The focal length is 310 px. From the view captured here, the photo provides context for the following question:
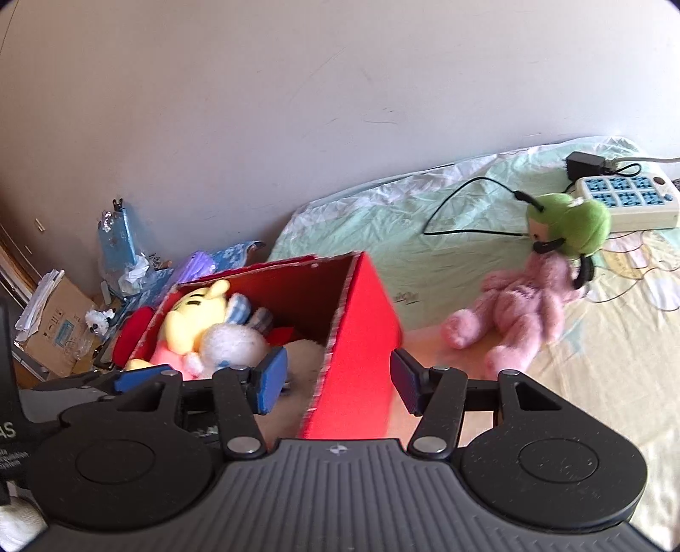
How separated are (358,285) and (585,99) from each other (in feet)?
1.858

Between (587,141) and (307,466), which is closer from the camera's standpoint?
(307,466)

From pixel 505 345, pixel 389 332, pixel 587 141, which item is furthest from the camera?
pixel 587 141

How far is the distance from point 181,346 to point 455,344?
27.5cm

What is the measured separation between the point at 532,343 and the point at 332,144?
516 millimetres

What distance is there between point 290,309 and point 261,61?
0.475 metres

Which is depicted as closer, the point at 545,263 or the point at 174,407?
the point at 174,407

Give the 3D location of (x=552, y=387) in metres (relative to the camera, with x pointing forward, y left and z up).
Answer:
(0.228, -0.193, -0.101)

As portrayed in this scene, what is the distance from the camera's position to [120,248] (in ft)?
2.782

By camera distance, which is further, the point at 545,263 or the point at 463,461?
the point at 545,263

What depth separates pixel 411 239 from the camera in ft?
1.529

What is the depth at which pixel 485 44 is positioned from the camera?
0.385 metres

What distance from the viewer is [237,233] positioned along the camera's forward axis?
32.62 inches

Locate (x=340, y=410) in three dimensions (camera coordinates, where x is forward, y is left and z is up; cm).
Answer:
(20.6, 0.0, -9.3)

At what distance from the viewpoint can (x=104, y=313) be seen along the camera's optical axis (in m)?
0.850

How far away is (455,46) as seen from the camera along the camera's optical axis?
404 millimetres

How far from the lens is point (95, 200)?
0.858m

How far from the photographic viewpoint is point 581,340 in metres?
0.241

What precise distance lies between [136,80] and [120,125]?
6.16 inches

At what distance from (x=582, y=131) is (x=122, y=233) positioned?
4.052 ft

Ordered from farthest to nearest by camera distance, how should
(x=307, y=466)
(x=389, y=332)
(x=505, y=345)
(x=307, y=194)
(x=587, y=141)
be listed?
(x=307, y=194) > (x=587, y=141) > (x=389, y=332) > (x=505, y=345) > (x=307, y=466)

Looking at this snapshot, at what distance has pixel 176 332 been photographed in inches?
11.43

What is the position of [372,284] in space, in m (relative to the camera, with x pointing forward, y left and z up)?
(0.282, -0.029, -0.008)
